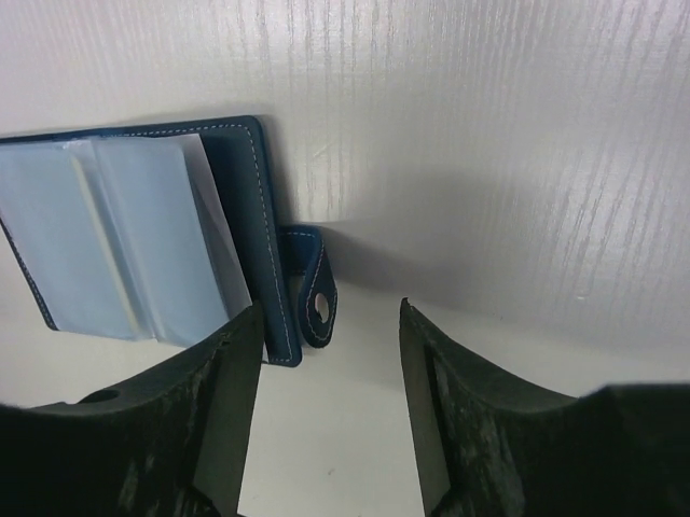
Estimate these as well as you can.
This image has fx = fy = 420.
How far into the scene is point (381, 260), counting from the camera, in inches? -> 6.2 in
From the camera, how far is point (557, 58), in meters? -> 0.115 m
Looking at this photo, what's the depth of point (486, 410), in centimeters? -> 6.0 cm
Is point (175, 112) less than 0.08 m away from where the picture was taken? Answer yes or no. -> no
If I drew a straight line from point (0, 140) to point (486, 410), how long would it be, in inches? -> 9.3 in
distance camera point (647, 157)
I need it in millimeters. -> 118 mm
